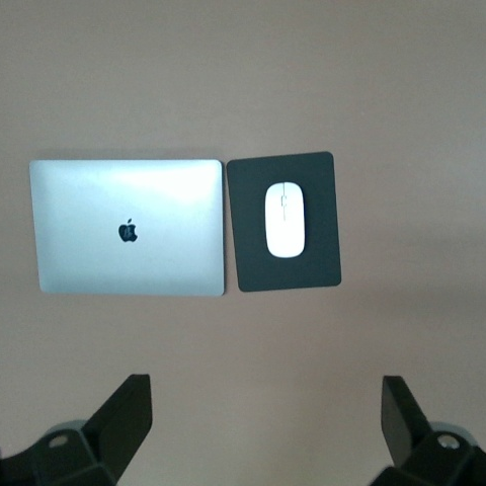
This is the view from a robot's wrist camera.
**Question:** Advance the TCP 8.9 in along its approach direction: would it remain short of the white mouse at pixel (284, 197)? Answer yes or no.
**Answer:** Yes

